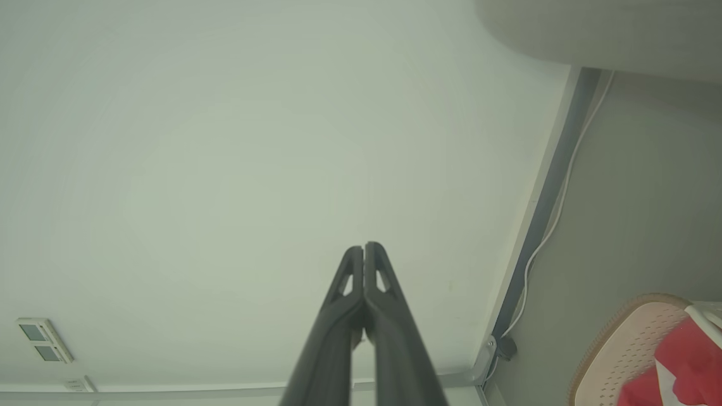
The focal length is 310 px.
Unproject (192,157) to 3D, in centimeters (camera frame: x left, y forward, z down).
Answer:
(33.2, 62.1, -9.0)

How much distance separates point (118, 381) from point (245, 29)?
3.213 ft

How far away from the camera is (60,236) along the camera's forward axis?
0.654 metres

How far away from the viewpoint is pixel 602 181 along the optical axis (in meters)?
0.610

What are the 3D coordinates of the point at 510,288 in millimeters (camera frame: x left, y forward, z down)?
(-402, 821, 229)

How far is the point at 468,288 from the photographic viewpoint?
822mm

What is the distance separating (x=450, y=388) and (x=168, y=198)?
973mm

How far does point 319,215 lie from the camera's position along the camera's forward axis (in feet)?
2.296

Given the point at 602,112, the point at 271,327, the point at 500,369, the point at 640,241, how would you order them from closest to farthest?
the point at 640,241 < the point at 602,112 < the point at 271,327 < the point at 500,369

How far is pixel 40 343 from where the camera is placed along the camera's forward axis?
2.501ft

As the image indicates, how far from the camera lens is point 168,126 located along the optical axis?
59.5cm

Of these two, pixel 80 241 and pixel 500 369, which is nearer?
pixel 80 241

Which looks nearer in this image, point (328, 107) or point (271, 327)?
point (328, 107)

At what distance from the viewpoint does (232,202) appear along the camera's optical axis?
26.24 inches

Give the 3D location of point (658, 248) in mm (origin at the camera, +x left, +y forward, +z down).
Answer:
(-482, 487, 74)

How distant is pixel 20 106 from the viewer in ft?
1.791

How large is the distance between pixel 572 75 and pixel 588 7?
0.522 metres

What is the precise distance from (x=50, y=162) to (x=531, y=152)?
979 millimetres

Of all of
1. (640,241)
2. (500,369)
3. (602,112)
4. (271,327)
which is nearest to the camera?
(640,241)

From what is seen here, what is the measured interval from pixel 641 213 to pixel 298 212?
64.1cm

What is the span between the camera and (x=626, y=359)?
395 millimetres

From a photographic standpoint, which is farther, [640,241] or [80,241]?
[80,241]

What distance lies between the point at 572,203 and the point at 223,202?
75.9cm
